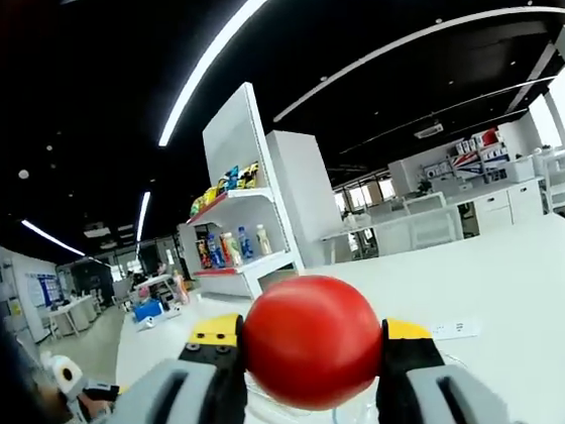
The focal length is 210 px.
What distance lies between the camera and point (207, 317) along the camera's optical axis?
873 millimetres

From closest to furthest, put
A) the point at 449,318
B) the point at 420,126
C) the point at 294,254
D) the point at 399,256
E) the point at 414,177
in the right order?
the point at 449,318, the point at 399,256, the point at 294,254, the point at 420,126, the point at 414,177

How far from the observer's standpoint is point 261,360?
0.075 m

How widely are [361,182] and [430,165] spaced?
2573mm

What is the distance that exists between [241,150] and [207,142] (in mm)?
554

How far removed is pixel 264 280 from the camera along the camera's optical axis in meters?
1.322

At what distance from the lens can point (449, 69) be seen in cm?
208.2

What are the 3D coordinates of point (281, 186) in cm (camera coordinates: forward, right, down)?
(321.0, -1.0, -38.8)

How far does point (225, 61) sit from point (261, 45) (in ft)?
1.388

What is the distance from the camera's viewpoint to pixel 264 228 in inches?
51.26

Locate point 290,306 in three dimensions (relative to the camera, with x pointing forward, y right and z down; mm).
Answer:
(79, 2, 38)

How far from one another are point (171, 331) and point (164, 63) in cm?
227.8

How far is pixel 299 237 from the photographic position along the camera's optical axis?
10.143 feet

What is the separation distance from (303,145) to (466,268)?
11.037 feet

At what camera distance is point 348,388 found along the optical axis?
0.212ft

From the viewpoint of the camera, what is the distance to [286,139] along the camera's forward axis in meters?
3.285

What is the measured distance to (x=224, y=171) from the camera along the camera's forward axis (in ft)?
5.178

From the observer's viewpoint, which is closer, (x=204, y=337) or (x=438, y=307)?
(x=204, y=337)

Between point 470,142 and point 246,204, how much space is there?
7.459 m

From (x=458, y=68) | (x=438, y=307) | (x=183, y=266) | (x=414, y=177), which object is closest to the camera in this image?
(x=438, y=307)

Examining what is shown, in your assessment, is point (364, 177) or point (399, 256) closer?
point (399, 256)

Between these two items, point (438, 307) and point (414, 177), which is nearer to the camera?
point (438, 307)

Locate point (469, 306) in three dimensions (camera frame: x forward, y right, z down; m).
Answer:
(0.282, 0.384, 0.202)
